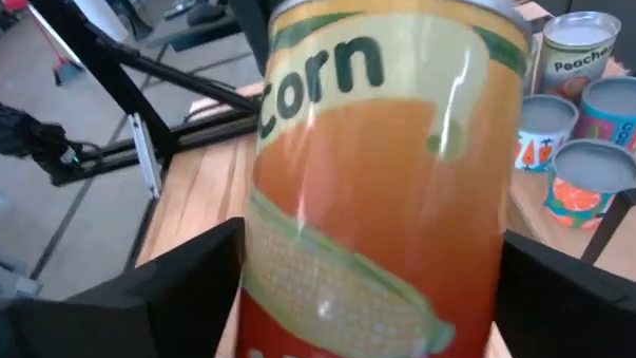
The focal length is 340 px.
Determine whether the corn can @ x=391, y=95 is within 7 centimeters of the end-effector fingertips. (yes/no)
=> yes
